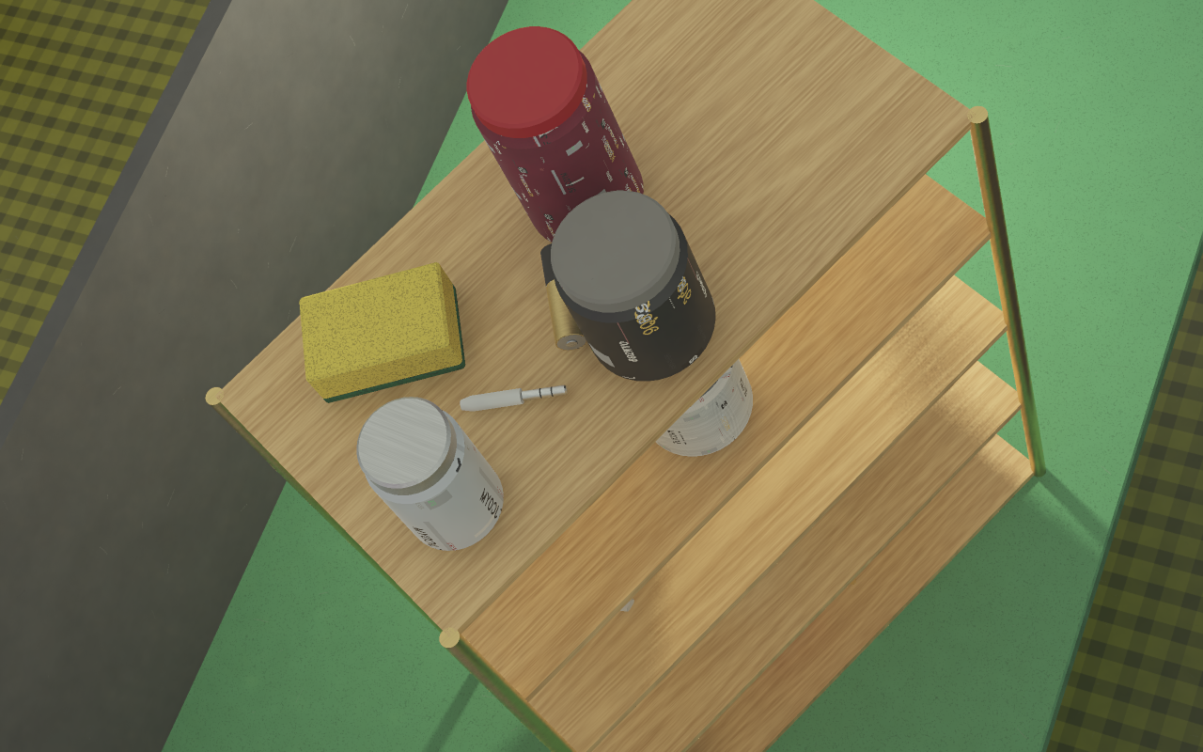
(1) Given the point at column 977, row 195 and the sponge @ column 382, row 333, return the one closer to the camera.
Solution: sponge @ column 382, row 333
(2) what is distance of the plug @ column 508, row 398 to the camera
[meters]
Solution: 1.31
(3) Which sits further from the lens, the point at column 748, row 742 or the jar @ column 632, row 286?
Solution: point at column 748, row 742
(4) Q: distance between the sponge @ column 382, row 333 and the point at column 626, row 291, in meters?
Solution: 0.20
